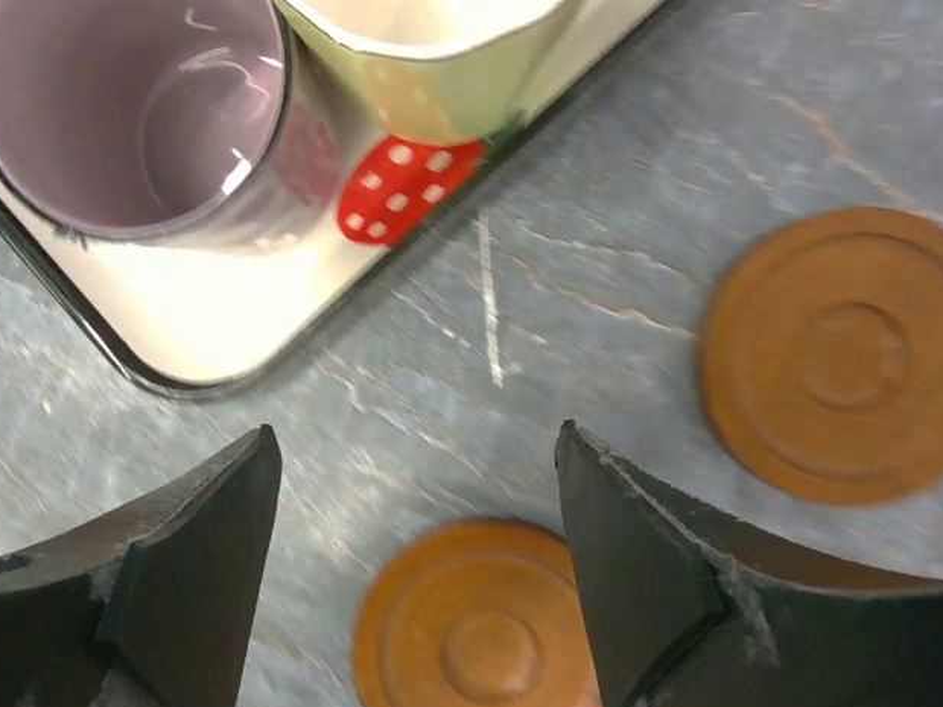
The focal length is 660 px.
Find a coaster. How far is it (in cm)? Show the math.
Pixel: (855, 348)
Edges: (857, 209), (857, 504)
Apparent size = 504 - 209 = 295 px
Physical size: about 10.8 cm
Distance = focal length * physical size / apparent size = 660 * 10.8 / 295 = 24.2 cm
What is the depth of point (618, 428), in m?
0.257
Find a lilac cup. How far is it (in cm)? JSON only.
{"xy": [146, 99], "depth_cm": 24.6}
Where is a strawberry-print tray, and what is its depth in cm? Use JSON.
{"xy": [192, 315], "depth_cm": 26.3}
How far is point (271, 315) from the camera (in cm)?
26.0
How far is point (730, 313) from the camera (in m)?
0.241
